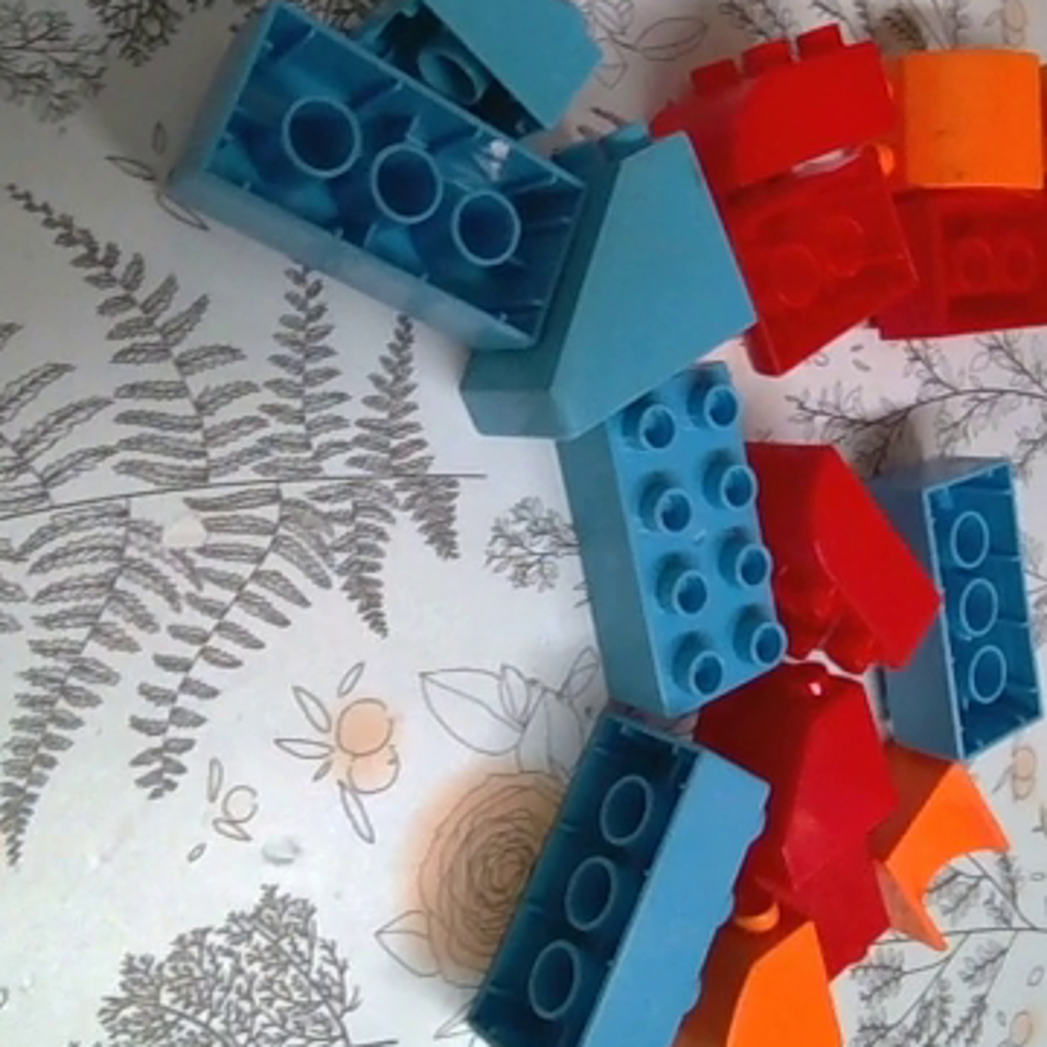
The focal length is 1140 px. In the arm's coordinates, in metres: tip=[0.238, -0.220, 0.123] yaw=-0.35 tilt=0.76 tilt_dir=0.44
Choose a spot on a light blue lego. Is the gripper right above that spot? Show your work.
Light blue lego: pixel (594, 972)
Spot straight below the gripper: (176, 619)
Offset right in the image ≈ 0.068 m
Offset up in the image ≈ -0.067 m
Image right, in the arm's axes = (cos(yaw), sin(yaw)) = (cos(-0.35), sin(-0.35)) = (0.939, -0.343)
Image up, in the arm's axes = (-sin(yaw), cos(yaw)) = (0.343, 0.939)
Move = offset right × image right + offset up × image up = 0.068 × (0.939, -0.343) + (-0.067) × (0.343, 0.939) = (0.041, -0.086) m
New position = tip + move = (0.238, -0.220) + (0.041, -0.086) = (0.279, -0.306) m
Length of the move = √(0.041² + (-0.086)²) = 0.095 m
Lined up (within 0.02 m)? 0.095 ≥ 0.02, so no
